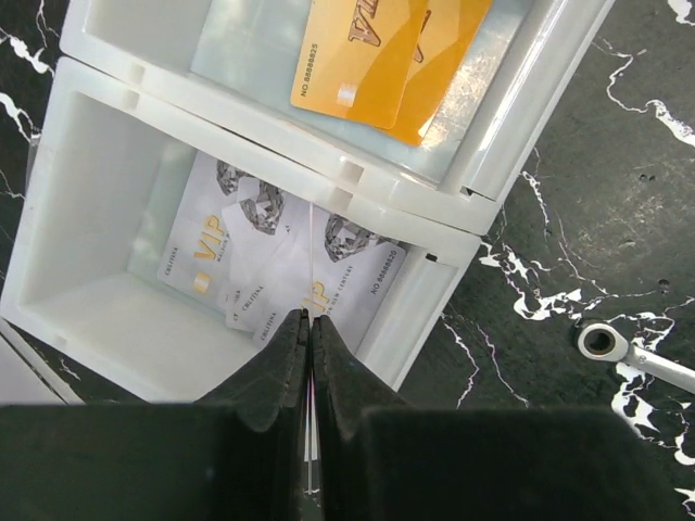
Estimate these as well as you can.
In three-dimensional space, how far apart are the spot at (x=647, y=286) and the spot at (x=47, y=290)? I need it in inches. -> 11.1 in
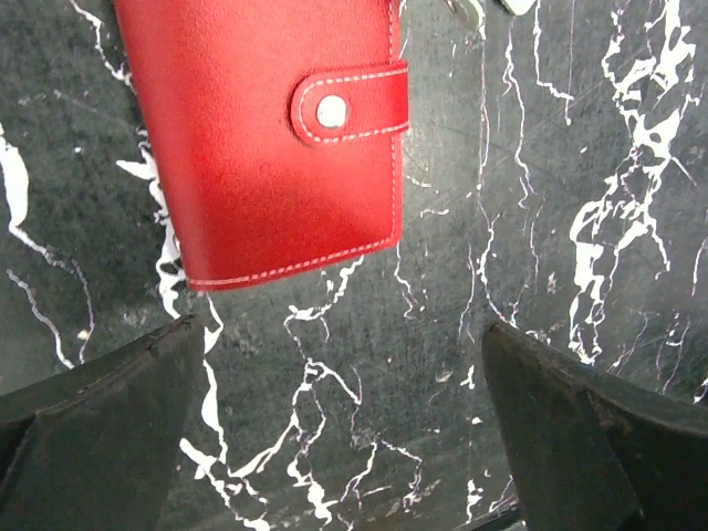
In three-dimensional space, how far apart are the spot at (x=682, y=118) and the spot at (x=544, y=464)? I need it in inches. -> 7.9 in
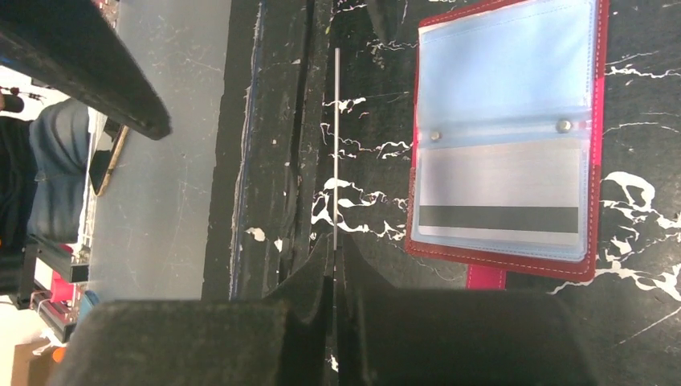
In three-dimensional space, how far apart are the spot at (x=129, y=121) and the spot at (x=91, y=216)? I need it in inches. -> 26.0 in
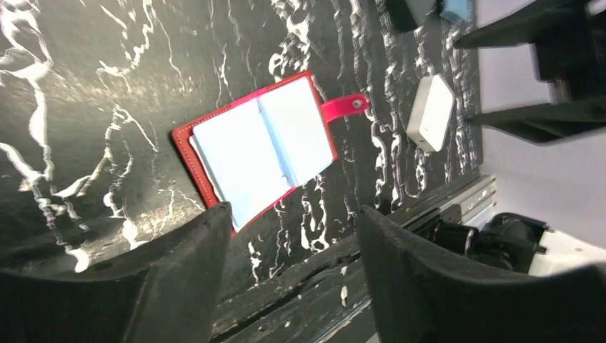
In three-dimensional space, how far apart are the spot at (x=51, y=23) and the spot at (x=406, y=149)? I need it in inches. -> 16.5 in
